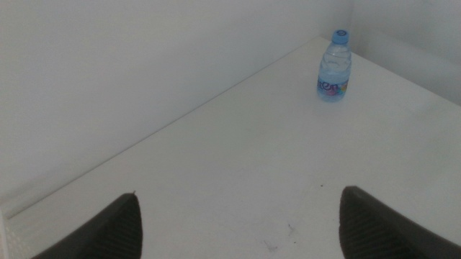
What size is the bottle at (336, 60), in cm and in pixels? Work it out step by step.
Real size ≈ 15.9 cm
Edge pixels: (328, 101), (343, 29)
Size in the image = √((343 − 328)² + (101 − 29)²) = 74 px
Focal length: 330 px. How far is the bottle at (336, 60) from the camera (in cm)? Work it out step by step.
Depth = focal length × real size ÷ size in the image = 330 × 15.9 ÷ 74 = 70.9 cm
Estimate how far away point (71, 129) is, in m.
0.607
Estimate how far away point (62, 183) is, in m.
0.665
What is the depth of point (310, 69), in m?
0.835
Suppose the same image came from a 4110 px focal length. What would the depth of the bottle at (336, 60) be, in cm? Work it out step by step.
Depth = focal length × real size ÷ size in the image = 4110 × 15.9 ÷ 74 = 883.1 cm
